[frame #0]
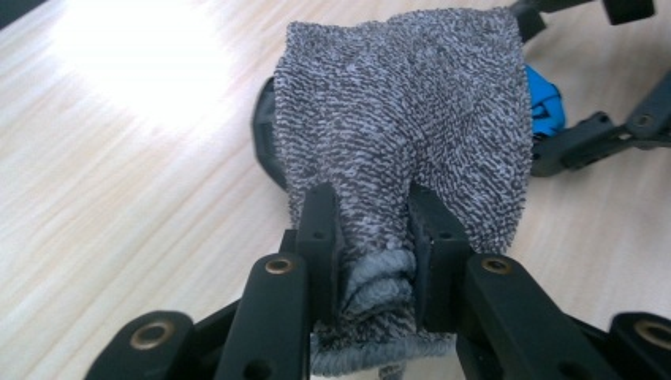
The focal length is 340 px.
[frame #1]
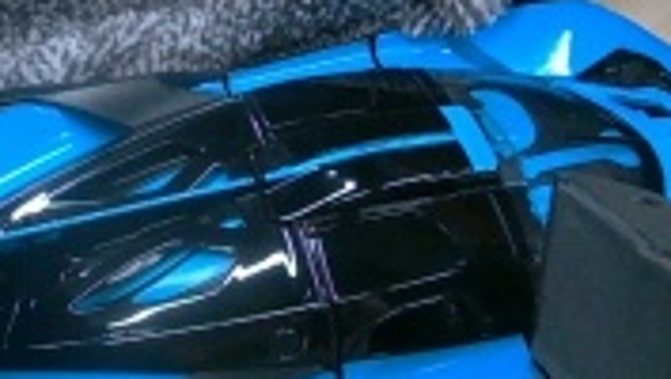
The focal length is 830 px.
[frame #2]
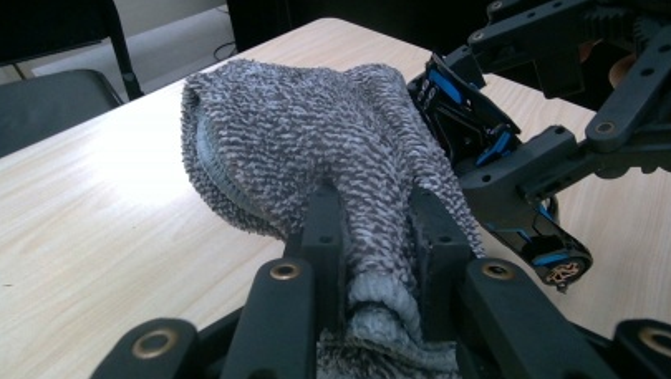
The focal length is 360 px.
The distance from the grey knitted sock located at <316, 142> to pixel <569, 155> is 8.7 centimetres.
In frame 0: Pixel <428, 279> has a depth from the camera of 7.9 centimetres.
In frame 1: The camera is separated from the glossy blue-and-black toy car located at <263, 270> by 10.6 centimetres.
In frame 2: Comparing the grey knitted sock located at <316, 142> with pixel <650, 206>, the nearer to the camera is the grey knitted sock located at <316, 142>.
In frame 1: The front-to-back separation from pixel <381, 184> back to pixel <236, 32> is 2.3 centimetres.
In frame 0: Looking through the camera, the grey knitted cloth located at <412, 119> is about 10.7 centimetres away.
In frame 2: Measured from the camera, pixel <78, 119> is 68.9 centimetres away.
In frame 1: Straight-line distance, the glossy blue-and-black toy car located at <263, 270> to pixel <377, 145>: 2.6 centimetres.
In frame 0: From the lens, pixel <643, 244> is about 15.1 centimetres away.
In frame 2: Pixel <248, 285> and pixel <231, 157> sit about 16.2 centimetres from each other.
